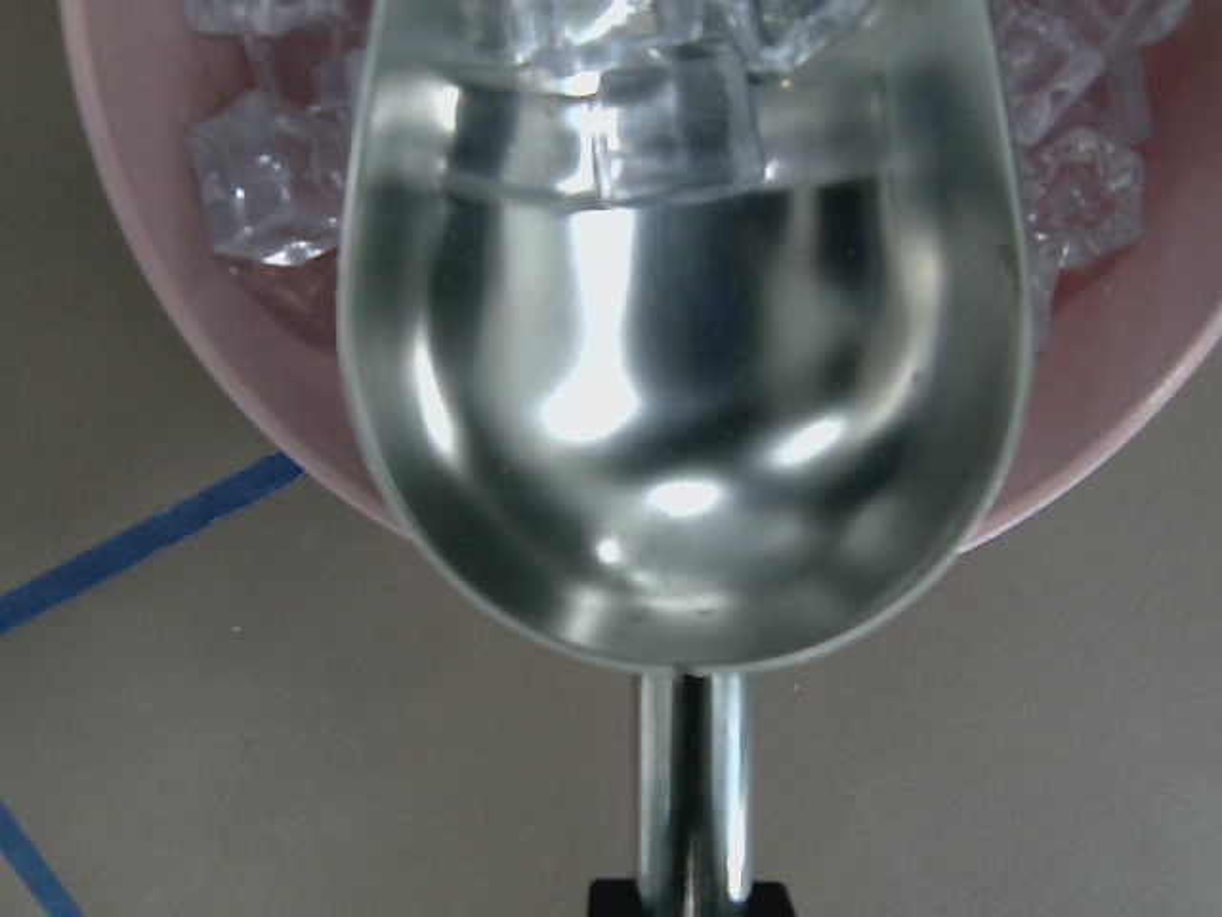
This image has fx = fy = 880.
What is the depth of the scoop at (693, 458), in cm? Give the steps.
Physical span ≈ 9.0 cm
Edge pixels: (367, 458), (1009, 458)
Apparent span = 1009 − 367 = 642 px
Distance = focal length × physical span / apparent span = 880 × 9.0 / 642 = 12.3 cm
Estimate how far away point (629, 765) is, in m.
0.265
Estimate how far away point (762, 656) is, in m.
0.117
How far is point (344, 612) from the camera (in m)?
0.256
